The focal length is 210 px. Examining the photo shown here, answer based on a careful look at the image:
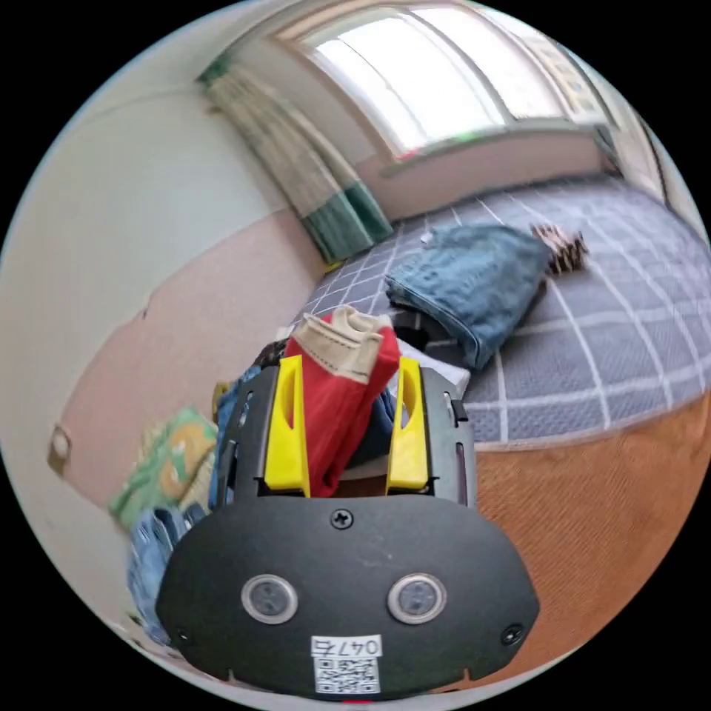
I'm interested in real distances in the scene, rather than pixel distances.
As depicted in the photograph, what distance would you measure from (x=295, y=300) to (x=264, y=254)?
394 mm

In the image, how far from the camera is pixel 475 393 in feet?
1.359

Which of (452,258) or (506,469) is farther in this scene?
(452,258)

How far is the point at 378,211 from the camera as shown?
1.281m

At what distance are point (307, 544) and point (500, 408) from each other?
450mm

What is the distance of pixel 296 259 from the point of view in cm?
143.9

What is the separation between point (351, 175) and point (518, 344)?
154.9 centimetres

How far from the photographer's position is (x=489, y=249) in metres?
0.444

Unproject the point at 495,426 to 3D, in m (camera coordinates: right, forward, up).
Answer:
(0.276, 0.349, -0.126)

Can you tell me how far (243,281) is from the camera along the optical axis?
1113 mm

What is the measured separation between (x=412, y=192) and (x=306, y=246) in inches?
36.93

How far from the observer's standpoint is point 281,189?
1.312 m

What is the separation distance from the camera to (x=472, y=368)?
1.449ft

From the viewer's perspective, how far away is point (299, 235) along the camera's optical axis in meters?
1.477

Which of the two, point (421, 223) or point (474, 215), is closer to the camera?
point (474, 215)

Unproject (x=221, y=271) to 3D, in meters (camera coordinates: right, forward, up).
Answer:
(-0.791, 1.004, 0.530)

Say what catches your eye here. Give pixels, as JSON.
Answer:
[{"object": "grey checked bedcover", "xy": [592, 326]}]
